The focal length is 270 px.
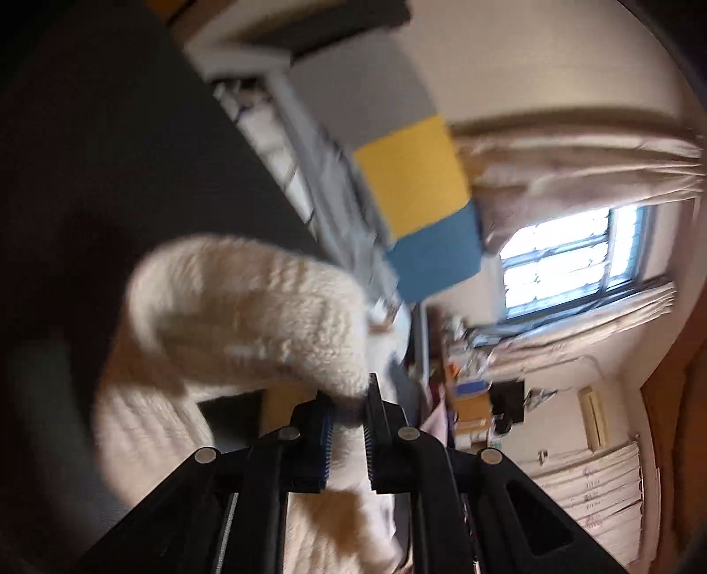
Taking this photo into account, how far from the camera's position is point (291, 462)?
69mm

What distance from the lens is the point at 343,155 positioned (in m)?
0.74

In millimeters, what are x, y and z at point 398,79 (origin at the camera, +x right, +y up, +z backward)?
(170, 753, -651)

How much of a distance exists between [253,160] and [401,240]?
76.9 centimetres

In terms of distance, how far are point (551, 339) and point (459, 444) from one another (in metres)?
1.44

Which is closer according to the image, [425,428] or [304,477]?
[304,477]

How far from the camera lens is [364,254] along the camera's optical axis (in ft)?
2.84

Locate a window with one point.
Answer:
(575,260)

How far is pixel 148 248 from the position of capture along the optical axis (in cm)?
18.4

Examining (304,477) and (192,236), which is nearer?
(304,477)

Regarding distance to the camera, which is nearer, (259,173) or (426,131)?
(259,173)

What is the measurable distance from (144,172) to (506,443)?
12.011 feet

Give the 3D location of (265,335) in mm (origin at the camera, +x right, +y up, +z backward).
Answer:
(-32, -11, -104)

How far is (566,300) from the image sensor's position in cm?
163.6

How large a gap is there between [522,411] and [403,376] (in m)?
2.55

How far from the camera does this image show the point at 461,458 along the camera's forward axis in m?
0.07

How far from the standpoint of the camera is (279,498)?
2.06 inches

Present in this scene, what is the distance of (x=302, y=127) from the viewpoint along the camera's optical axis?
60.4cm
